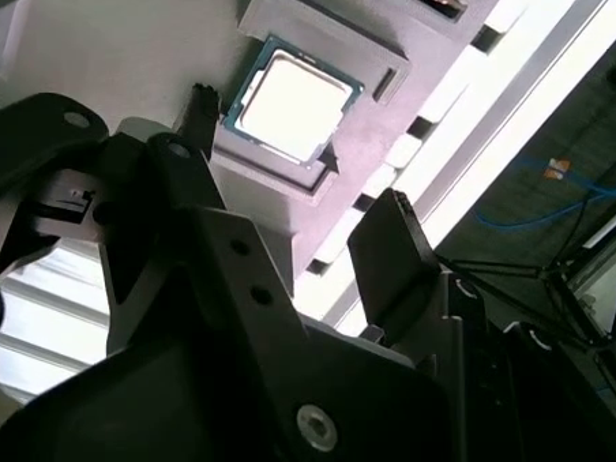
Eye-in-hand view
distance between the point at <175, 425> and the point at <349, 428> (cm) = 2.1
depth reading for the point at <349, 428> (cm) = 6.9
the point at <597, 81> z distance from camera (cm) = 112.3
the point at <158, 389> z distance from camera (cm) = 6.7
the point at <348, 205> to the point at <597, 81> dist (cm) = 109.9
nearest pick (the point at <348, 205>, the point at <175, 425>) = point at <175, 425>
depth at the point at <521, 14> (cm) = 19.4
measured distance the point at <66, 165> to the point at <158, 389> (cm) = 5.0
